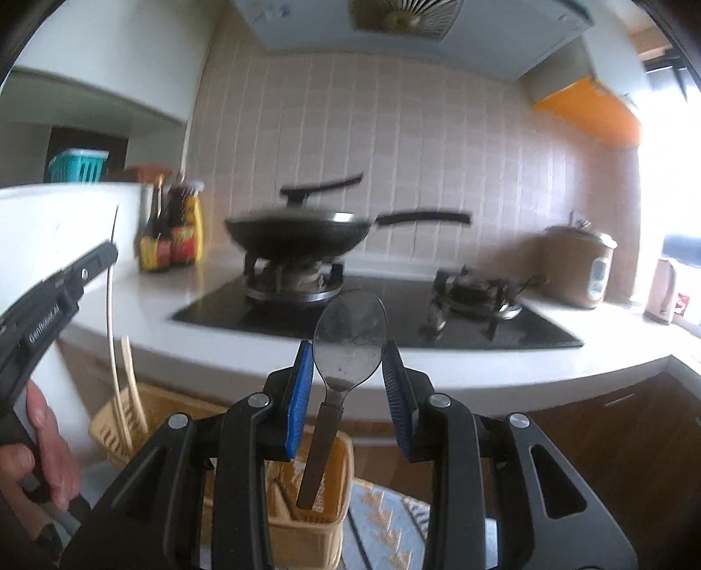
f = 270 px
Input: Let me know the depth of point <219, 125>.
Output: 29.0 inches, roughly.
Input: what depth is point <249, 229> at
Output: 17.5 inches, roughly.
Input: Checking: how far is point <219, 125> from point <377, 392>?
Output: It comes to 37.4 inches.
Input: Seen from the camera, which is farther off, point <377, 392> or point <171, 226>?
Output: Probably point <171, 226>.
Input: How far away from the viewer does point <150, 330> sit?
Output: Around 12.6 inches.
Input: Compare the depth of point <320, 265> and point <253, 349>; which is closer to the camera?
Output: Point <253, 349> sits closer.
